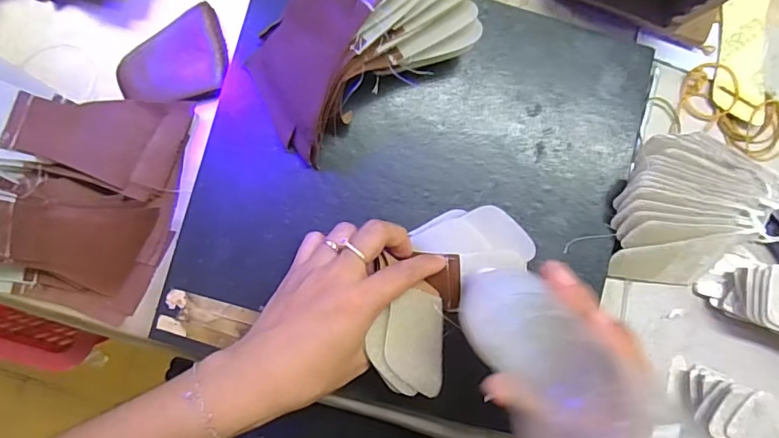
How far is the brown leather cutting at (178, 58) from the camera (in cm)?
37.2
